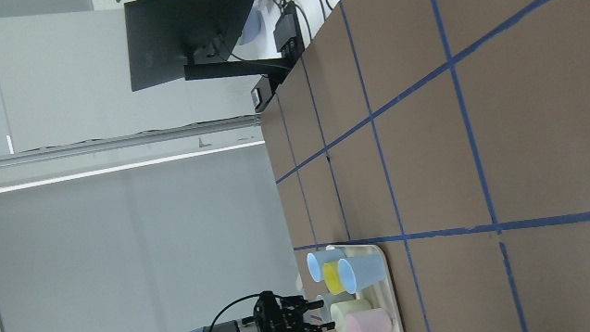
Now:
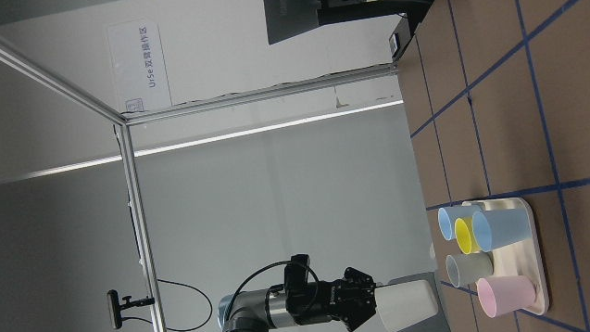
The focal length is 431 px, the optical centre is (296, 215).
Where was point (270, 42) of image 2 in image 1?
[134, 89]
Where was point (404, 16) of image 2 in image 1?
[264, 76]
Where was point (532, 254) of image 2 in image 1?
[387, 292]
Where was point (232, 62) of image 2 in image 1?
[85, 99]
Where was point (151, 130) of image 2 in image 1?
out of view
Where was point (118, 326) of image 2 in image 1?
out of view
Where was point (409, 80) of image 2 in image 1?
[273, 133]
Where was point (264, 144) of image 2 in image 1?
[123, 184]
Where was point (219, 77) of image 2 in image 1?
[69, 114]
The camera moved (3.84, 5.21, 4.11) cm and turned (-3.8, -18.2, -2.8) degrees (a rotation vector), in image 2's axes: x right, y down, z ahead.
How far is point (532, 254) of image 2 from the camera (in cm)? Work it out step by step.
Same point in image 1: (387, 292)
Lens distortion: small
With the camera's turn undone = (387, 292) rotated by (3.8, 18.2, 2.8) degrees = (540, 279)
Disparity in y = 279 - 254 = 25 px
Pixels from centre = 279 - 215 = 64 px
Depth = (focal length * move down - pixels from centre * move ahead) / disparity = (431 * 5.21 - 64 * 4.11) / 25 = (2245.51 - 263.04) / 25 = 1982.47 / 25 = 79.3 cm
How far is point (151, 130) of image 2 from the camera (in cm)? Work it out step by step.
Same point in image 1: out of view, so can't triangulate
Depth by eye ~ 266.0 cm
